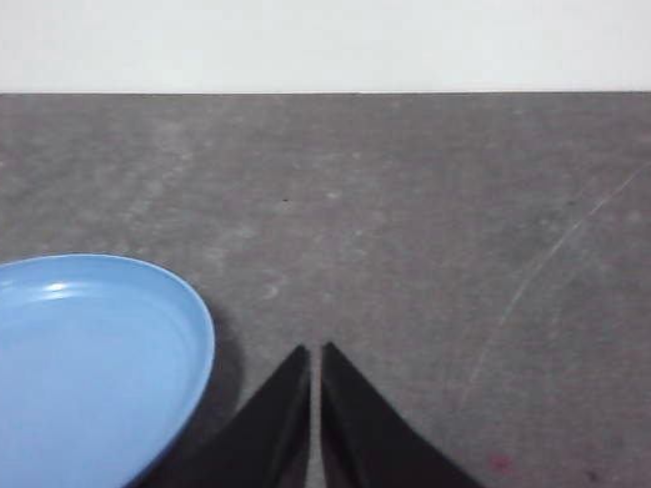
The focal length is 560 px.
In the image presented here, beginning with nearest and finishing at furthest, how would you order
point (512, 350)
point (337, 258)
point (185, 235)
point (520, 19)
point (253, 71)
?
point (512, 350) → point (337, 258) → point (185, 235) → point (520, 19) → point (253, 71)

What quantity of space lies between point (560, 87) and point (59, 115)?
23.58 inches

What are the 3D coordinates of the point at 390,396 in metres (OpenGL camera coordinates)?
(0.032, -0.076, -0.285)

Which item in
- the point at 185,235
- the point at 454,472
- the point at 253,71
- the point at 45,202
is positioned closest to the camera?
the point at 454,472

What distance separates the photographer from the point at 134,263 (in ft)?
1.127

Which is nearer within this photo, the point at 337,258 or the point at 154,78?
the point at 337,258

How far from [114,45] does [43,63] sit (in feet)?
0.333

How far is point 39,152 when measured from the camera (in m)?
0.566

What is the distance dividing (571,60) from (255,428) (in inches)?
27.29

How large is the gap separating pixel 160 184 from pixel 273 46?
0.273m

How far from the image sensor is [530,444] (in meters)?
0.259

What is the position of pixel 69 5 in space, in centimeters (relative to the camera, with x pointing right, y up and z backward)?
(-31.1, 29.0, -67.2)

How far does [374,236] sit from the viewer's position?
1.362ft

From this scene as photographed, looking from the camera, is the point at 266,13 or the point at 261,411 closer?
the point at 261,411

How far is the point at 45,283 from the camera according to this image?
0.345 meters

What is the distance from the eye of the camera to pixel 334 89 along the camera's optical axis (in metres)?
0.701

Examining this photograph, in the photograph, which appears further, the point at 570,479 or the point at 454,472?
the point at 570,479

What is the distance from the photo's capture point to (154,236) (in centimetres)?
42.2

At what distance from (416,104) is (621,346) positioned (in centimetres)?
41.9

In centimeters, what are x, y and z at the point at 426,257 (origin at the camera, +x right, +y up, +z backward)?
(7.0, -0.9, -38.9)

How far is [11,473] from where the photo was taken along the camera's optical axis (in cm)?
24.5

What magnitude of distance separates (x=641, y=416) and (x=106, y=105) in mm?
644

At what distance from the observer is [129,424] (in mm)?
265
